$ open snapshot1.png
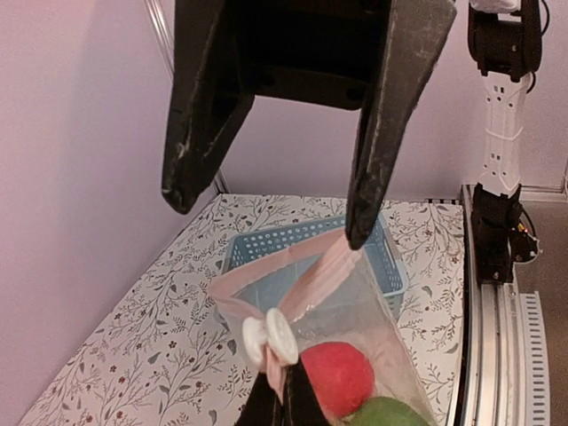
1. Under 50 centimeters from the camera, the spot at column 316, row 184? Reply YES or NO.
NO
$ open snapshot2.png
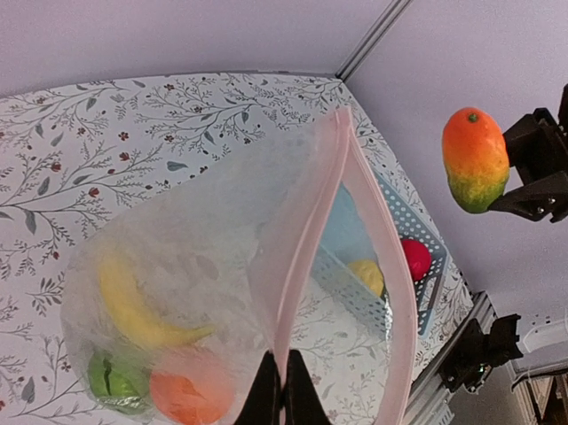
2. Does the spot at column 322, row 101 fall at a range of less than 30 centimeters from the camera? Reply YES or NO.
NO
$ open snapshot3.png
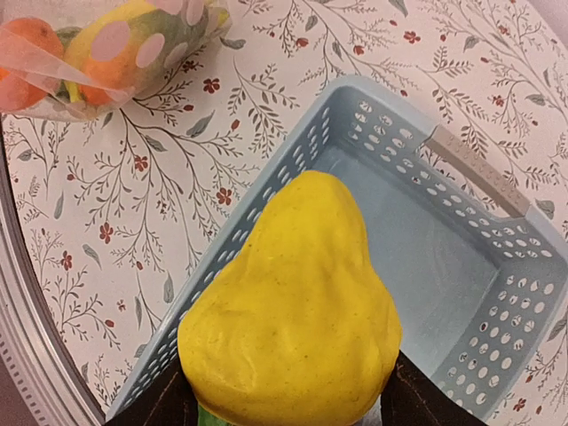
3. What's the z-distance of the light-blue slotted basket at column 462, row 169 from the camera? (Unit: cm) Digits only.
15.7
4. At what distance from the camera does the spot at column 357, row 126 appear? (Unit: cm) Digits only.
20.3
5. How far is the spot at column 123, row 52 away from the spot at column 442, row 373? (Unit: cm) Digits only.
34.2
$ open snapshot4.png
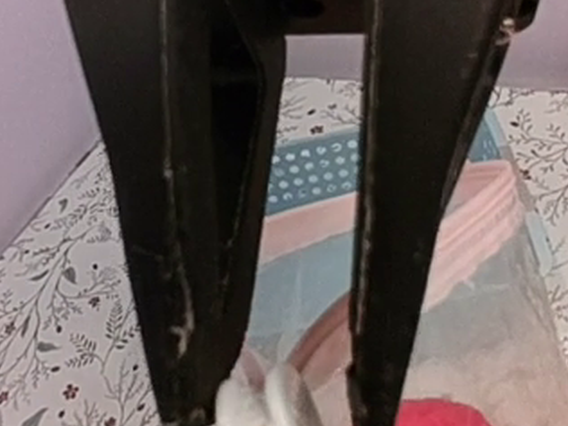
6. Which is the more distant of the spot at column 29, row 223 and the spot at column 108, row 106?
spot at column 29, row 223
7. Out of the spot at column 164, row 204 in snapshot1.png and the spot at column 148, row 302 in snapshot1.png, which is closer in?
spot at column 148, row 302 in snapshot1.png
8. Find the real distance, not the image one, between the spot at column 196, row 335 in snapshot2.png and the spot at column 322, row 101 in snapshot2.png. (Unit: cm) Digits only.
59.4
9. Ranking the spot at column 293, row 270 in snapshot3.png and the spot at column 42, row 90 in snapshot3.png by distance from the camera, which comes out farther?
spot at column 42, row 90 in snapshot3.png
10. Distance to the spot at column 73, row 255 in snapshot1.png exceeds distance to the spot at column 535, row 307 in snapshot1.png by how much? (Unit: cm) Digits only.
19.5
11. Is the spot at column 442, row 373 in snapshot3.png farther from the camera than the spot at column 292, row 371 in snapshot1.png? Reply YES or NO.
YES
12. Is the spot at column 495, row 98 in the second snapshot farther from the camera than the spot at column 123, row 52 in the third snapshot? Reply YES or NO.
YES
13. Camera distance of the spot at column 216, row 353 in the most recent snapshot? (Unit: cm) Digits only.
7.4
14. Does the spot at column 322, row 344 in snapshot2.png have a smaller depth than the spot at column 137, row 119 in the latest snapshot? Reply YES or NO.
NO
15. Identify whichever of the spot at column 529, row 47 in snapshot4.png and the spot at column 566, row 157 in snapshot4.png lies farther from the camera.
spot at column 529, row 47 in snapshot4.png
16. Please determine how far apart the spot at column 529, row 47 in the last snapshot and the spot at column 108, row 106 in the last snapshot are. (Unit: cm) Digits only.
72.4
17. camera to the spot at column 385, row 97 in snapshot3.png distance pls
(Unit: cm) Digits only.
15.8
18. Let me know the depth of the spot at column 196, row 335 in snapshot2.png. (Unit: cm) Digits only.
28.5
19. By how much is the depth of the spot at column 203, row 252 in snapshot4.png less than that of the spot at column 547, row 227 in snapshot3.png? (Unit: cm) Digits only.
7.3
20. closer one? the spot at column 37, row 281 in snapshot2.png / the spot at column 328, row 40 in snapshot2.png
spot at column 37, row 281 in snapshot2.png
